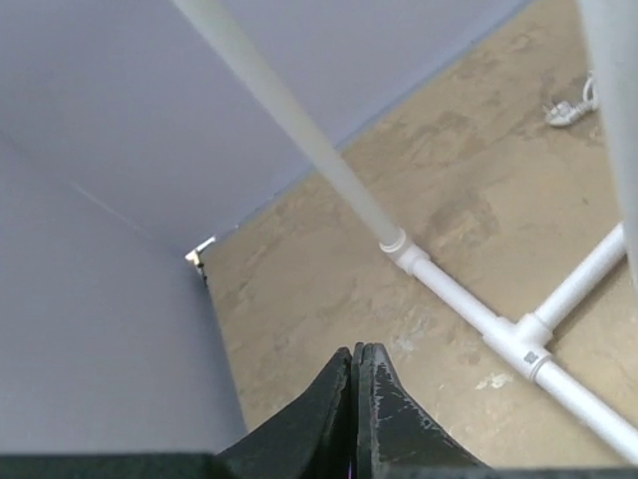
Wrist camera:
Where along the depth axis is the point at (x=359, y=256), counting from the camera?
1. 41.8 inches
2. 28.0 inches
2
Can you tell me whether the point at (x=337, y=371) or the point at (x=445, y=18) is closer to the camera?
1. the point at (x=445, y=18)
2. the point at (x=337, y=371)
2
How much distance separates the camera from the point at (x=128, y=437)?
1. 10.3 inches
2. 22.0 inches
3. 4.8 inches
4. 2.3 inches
2
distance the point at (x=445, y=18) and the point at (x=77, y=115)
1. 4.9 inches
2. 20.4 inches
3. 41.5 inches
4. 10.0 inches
2
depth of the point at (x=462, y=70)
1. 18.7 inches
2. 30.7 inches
2
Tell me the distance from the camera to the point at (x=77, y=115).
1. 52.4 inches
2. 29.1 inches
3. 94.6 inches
2
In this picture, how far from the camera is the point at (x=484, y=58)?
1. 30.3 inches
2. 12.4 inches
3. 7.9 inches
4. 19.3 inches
1
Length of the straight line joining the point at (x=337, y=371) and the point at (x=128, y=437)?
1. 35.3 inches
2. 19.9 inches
2
